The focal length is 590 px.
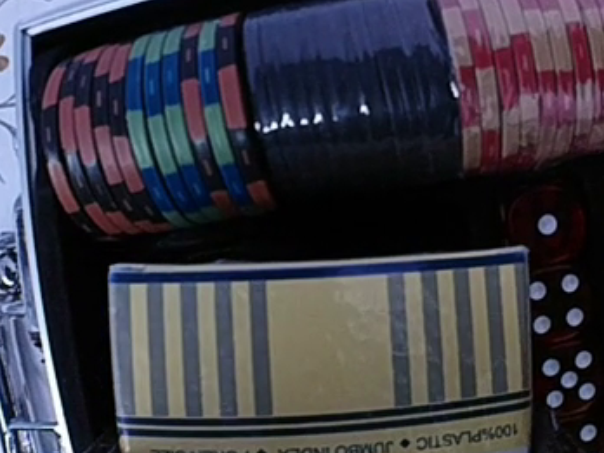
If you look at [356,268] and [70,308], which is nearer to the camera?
[356,268]

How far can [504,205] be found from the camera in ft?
0.367

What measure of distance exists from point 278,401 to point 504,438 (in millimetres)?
34

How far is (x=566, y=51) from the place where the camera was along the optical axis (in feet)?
0.283

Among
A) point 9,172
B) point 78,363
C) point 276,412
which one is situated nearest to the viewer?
point 276,412

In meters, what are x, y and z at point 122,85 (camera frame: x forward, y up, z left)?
(0.099, 0.024, 0.032)

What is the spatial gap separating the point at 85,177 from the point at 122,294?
2.9cm

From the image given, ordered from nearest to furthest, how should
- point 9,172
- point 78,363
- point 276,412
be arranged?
point 276,412 < point 78,363 < point 9,172

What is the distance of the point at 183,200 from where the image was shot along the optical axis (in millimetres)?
104

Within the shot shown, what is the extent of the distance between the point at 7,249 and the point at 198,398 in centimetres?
6.8

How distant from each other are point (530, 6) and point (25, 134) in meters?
0.098

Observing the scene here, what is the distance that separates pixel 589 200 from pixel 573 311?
2.2 cm

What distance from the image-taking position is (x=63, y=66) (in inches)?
4.13

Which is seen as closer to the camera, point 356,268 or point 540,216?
point 356,268

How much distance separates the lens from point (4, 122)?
152mm

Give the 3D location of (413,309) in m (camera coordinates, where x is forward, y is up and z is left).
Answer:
(0.084, -0.012, -0.016)

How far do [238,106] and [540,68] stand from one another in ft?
0.163

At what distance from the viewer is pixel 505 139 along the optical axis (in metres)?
0.094

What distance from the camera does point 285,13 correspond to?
100 millimetres

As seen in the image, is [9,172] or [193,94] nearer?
[193,94]

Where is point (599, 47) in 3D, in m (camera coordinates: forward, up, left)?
(0.085, 0.028, -0.049)

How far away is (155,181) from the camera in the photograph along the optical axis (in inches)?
3.97

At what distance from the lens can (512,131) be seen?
0.093 metres
